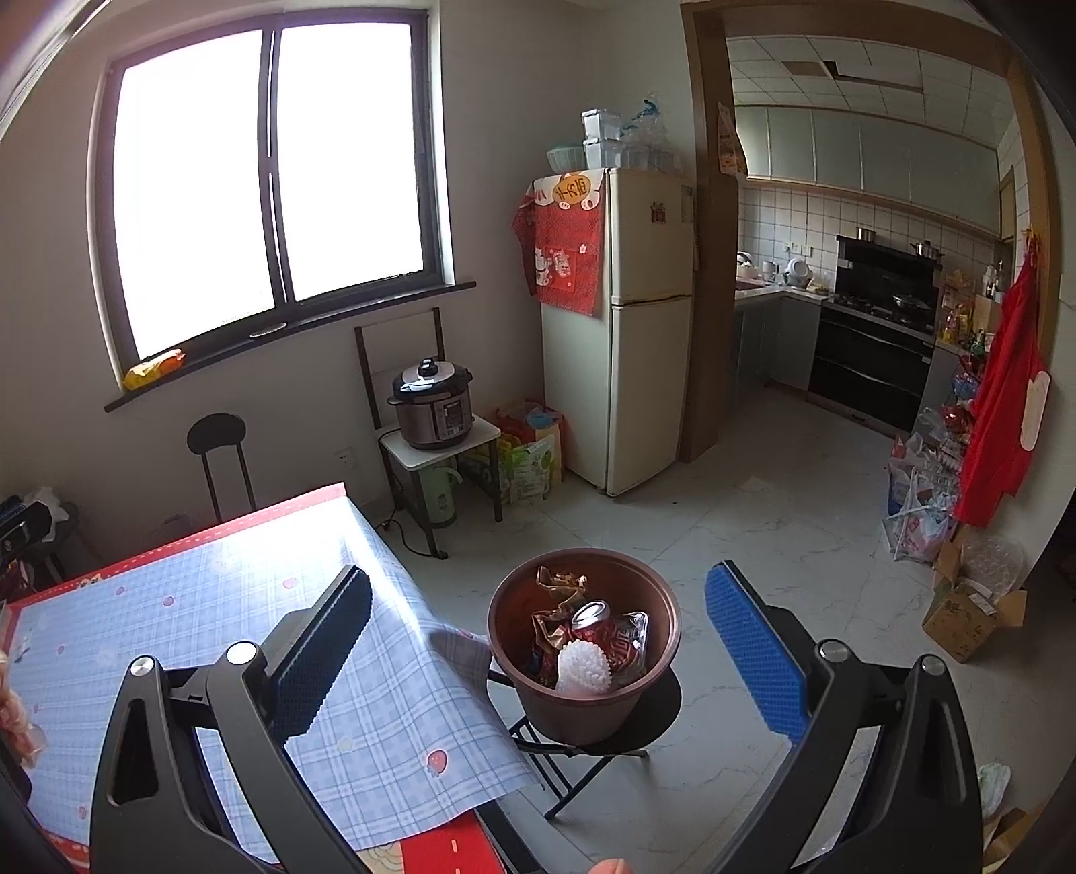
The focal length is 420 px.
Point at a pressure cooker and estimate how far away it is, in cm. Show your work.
Pixel: (434, 404)
Edges: (428, 358), (431, 450)
Size in pixels = √((431 - 428)² + (450 - 358)²) = 92 px
Actual size ≈ 32.1 cm
Distance = focal length × actual size / size in pixels = 420 × 32.1 / 92 = 146.5 cm
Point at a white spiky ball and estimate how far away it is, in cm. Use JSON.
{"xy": [582, 666], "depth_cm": 42.8}
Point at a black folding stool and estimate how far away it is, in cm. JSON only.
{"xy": [656, 717], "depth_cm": 59.1}
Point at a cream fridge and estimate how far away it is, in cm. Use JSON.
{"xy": [619, 323], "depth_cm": 142.1}
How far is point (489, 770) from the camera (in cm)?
29.1
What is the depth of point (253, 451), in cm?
131.3
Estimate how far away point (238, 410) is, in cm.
122.5
